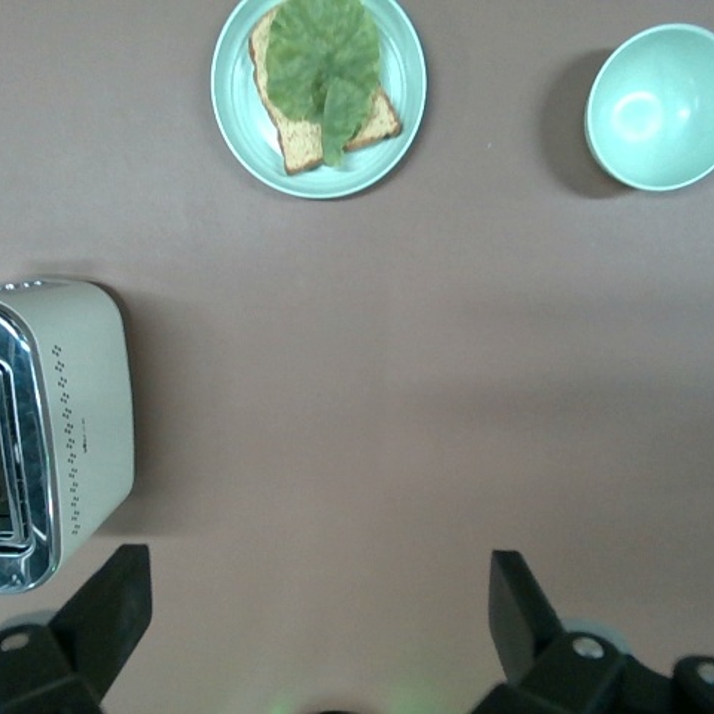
Question: Measure how far the cream metal toaster at (3, 432) is from the gripper's fingertips.
Answer: About 15.4 in.

